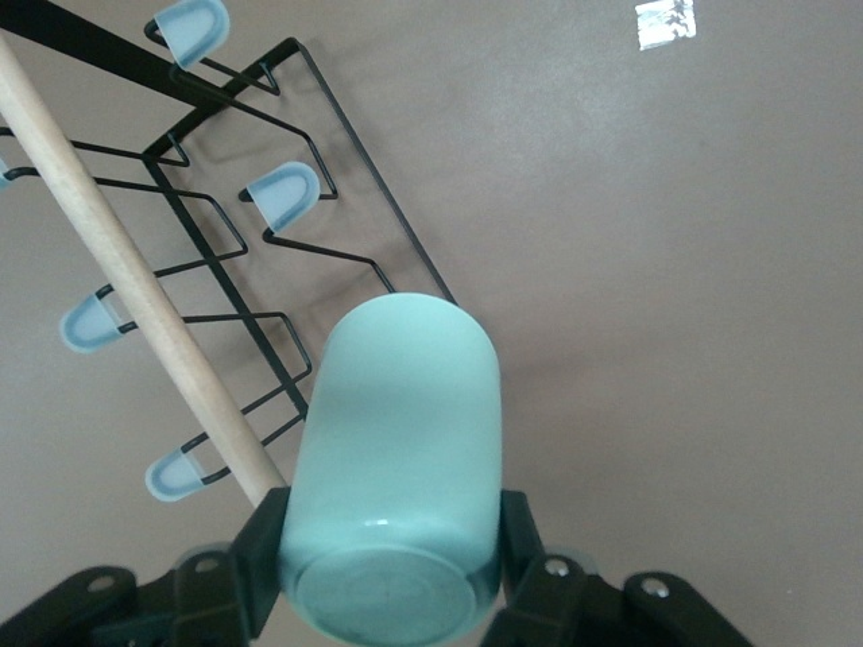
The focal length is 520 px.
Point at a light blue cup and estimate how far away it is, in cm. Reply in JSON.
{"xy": [387, 556], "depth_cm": 11.7}
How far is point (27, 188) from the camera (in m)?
0.375
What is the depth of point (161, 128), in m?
0.351
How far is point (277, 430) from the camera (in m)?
0.367
